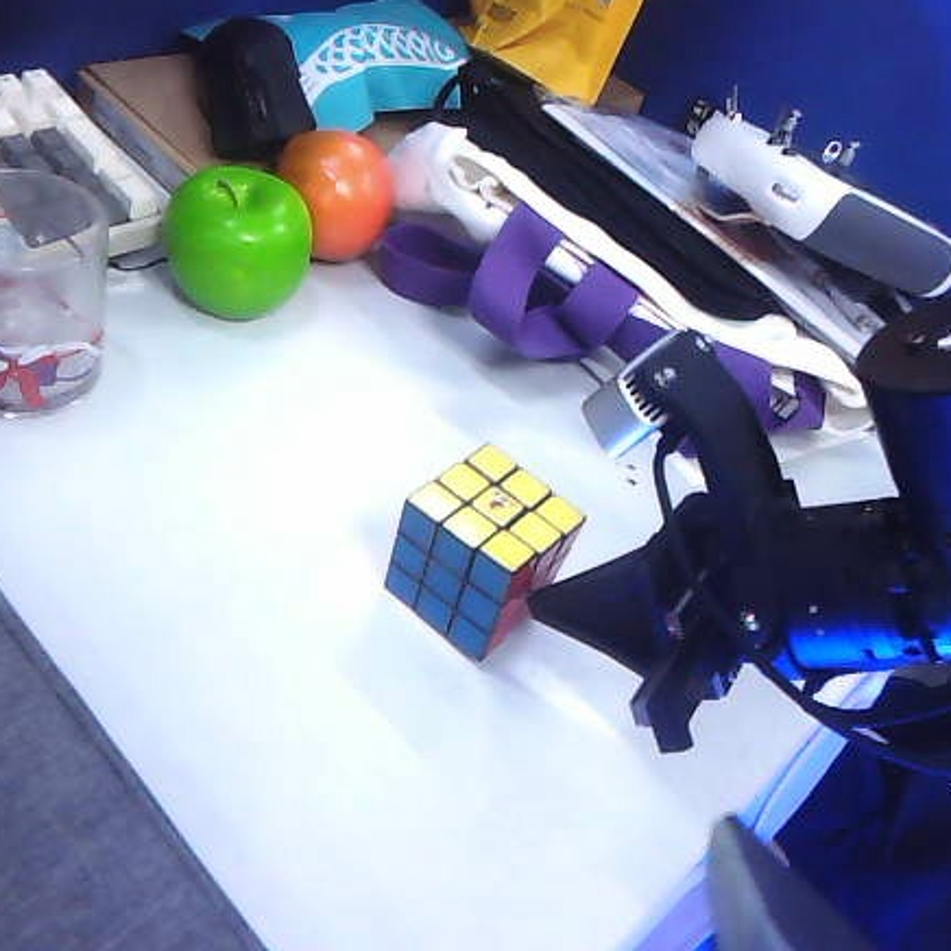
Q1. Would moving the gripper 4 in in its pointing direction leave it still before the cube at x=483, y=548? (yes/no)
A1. Yes.

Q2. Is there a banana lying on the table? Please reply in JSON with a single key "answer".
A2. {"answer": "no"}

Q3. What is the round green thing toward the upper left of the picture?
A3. It is a green apple.

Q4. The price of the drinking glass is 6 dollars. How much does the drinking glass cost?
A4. The drinking glass costs 6 dollars.

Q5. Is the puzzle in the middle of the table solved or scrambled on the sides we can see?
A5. It looks solved

